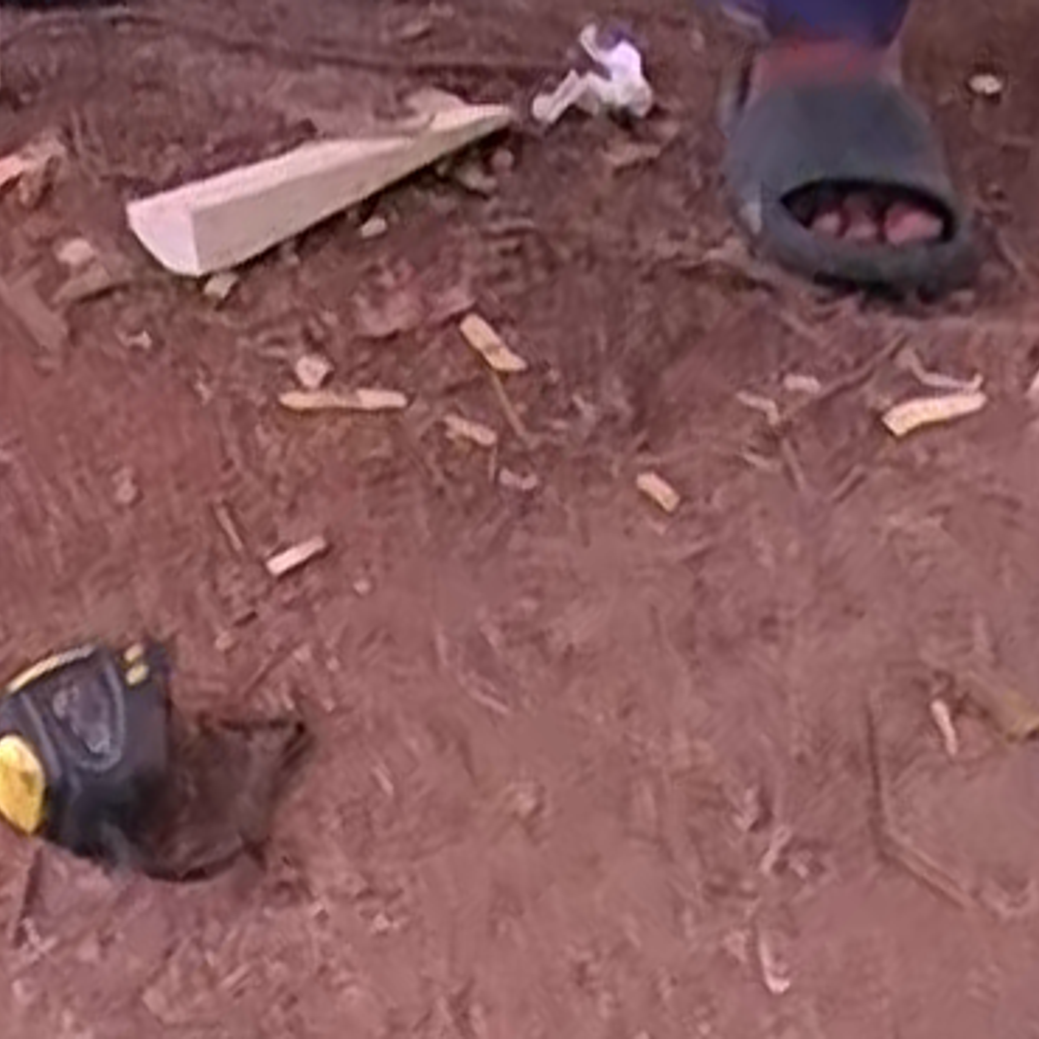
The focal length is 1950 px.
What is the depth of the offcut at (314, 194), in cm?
107.5
